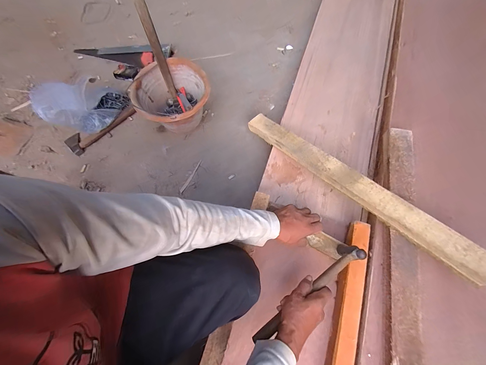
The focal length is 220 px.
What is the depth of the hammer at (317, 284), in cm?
46.5
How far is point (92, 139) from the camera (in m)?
0.831
